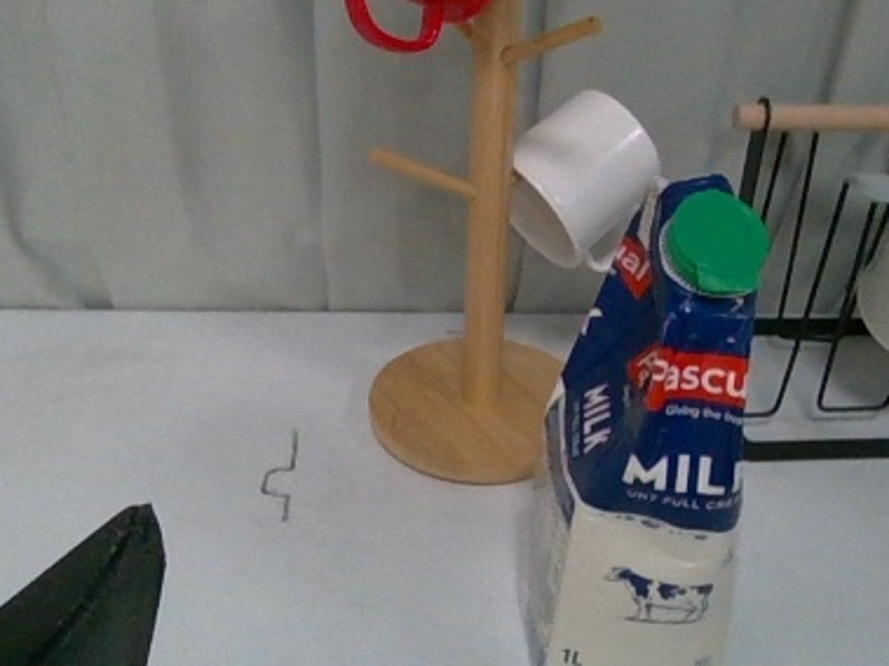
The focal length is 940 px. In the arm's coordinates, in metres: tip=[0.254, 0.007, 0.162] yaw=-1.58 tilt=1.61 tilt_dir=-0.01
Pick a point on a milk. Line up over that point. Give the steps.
Milk: pixel (643, 493)
Spot straight below the gripper: below the picture
Gap right in the picture: about 0.061 m
Gap up in the picture: about 0.161 m
Picture right, in the arm's axes = (cos(yaw), sin(yaw)) = (cos(-1.58), sin(-1.58)) = (-0.009, -1.000)
Picture up, in the arm's axes = (-sin(yaw), cos(yaw)) = (1.000, -0.009)
Move = gap right * picture right + gap up * picture up = 0.061 * (-0.009, -1.000) + 0.161 * (1.000, -0.009) = (0.160, -0.062) m
Target = tip + move = (0.254, 0.007) + (0.160, -0.062) = (0.414, -0.055) m
Length of the move = sqrt(0.160^2 + (-0.062)^2) = 0.172 m
Lined up before moving (within 0.02 m)? 0.172 >= 0.02, so no
